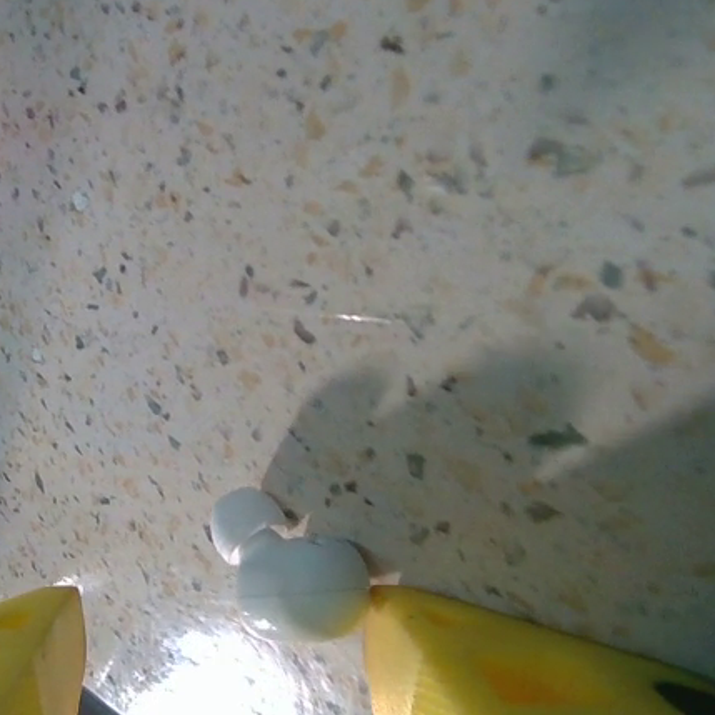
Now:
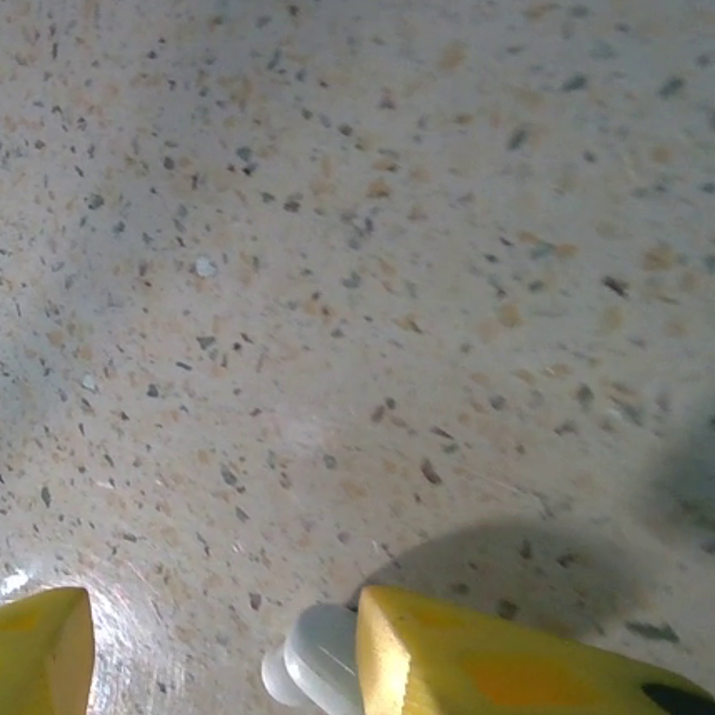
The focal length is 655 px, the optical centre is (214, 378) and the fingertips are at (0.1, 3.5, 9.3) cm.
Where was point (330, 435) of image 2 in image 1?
[215, 328]
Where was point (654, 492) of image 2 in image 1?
[504, 267]
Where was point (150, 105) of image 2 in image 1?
[4, 65]
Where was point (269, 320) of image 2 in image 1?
[137, 230]
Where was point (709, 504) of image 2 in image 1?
[562, 258]
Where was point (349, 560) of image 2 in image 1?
[268, 459]
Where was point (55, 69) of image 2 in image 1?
out of view
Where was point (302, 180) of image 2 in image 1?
[121, 76]
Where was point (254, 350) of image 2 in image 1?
[135, 266]
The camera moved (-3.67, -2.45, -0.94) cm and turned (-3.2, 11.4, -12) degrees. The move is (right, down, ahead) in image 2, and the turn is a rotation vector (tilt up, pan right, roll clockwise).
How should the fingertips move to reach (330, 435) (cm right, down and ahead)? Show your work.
In image 1: (215, 328)
Lens distortion: small
Without the rotation = (215, 328) rotated by (3.2, -11.4, 12) degrees = (98, 277)
Shift in x = 98 - 330 = -232 px
Pixels from centre = 98 - 214 = -116 px
Depth = (focal length * move right - pixels from centre * move ahead) / shift = (655 * (-3.67) - (-116) * (-0.94)) / (-232) = (-2403.85 - 109.04) / (-232) = -2512.89 / (-232) = 10.8 cm
Right of the camera = (x - centre x) * depth / focal length = (330 - 214) * 10.8 / 655 = 1.9 cm
Down from the camera = (y - centre y) * depth / focal length = (435 - 378) * 10.8 / 655 = 0.9 cm
From the fingertips = (right, down, depth) - fingertips = (1.9, 0.9, 10.8) - (0.1, 3.5, 9.3) = (1.8, -2.6, 1.5) cm
Would the fingertips close on that exact spot? no
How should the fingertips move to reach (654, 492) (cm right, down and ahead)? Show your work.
In image 1: (504, 267)
Lens distortion: small
Without the rotation = (504, 267) rotated by (3.2, -11.4, 12) degrees = (380, 284)
Shift in x = 380 - 654 = -274 px
Pixels from centre = 380 - 214 = 166 px
Depth = (focal length * move right - pixels from centre * move ahead) / shift = (655 * (-3.67) - 166 * (-0.94)) / (-274) = (-2403.85 - (-156.04)) / (-274) = -2247.81 / (-274) = 8.2 cm
Right of the camera = (x - centre x) * depth / focal length = (654 - 214) * 8.2 / 655 = 5.5 cm
Down from the camera = (y - centre y) * depth / focal length = (492 - 378) * 8.2 / 655 = 1.4 cm
From the fingertips = (right, down, depth) - fingertips = (5.5, 1.4, 8.2) - (0.1, 3.5, 9.3) = (5.4, -2.1, -1.1) cm
Would the fingertips close on that exact spot? no
